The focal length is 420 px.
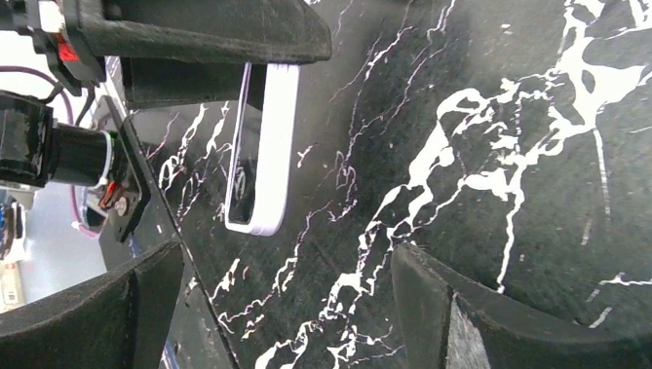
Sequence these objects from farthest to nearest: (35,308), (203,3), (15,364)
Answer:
(203,3)
(35,308)
(15,364)

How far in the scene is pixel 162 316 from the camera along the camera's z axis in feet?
0.403

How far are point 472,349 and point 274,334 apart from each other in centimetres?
19.0

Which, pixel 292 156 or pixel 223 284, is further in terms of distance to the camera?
pixel 223 284

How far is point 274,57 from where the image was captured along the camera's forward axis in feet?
0.470

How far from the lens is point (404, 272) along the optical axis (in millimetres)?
128

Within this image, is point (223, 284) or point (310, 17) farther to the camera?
point (223, 284)

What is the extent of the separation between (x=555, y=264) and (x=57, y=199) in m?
0.654

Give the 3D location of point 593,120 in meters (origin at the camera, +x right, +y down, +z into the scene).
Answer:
(0.096, -0.023, 0.156)

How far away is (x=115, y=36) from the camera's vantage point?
0.375 feet

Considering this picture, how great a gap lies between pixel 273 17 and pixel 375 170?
3.89 inches

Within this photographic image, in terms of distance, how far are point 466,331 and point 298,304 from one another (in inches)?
6.66

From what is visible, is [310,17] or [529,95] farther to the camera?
[529,95]

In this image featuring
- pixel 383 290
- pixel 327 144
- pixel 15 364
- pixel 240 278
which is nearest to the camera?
pixel 15 364

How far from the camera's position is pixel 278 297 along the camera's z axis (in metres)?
0.252

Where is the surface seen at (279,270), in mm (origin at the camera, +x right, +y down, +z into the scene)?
(-29, 52, 255)

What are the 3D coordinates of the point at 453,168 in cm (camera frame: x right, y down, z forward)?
(5.6, -0.7, 18.9)

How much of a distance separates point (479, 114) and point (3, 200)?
2.982 feet

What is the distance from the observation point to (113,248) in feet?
1.418

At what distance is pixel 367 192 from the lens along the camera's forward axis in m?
0.219

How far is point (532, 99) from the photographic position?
0.171m

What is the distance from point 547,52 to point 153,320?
17.1 centimetres

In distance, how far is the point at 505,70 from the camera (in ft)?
0.592
